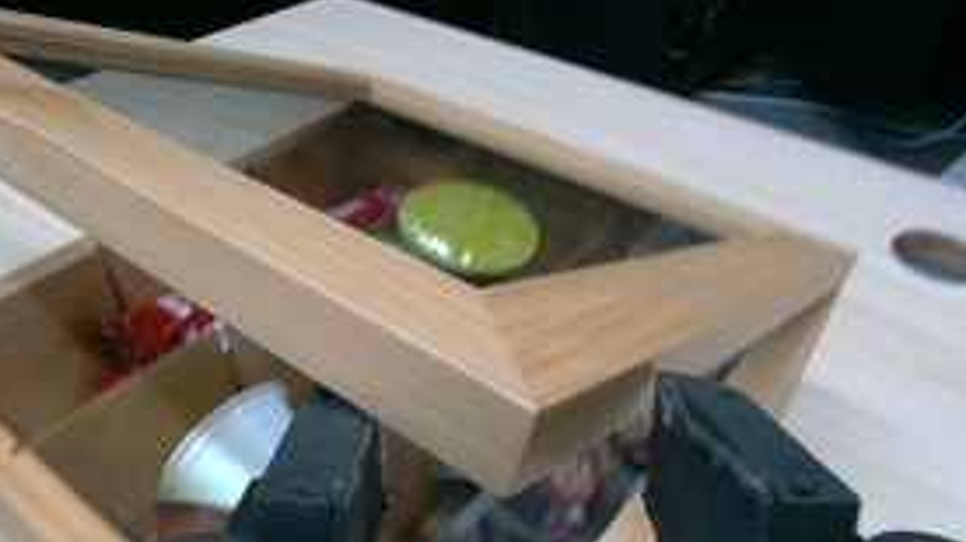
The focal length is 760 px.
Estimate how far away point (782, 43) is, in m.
1.990
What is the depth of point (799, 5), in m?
1.877
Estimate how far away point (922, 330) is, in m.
0.361
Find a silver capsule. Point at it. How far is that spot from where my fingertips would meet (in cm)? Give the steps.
Where the fingertips would meet: pixel (510, 424), depth ≈ 11.2 cm
Silver capsule: pixel (218, 449), depth ≈ 23.3 cm
Ahead = object depth − fingertip depth = 23.3 − 11.2 = 12.1 cm
Right of the fingertips ≈ -8.0 cm
Down from the fingertips ≈ 1.5 cm
Straight-line distance = √(ahead² + right² + down²) = √(12.1² + (-8.0)² + 1.5²) = 14.6 cm
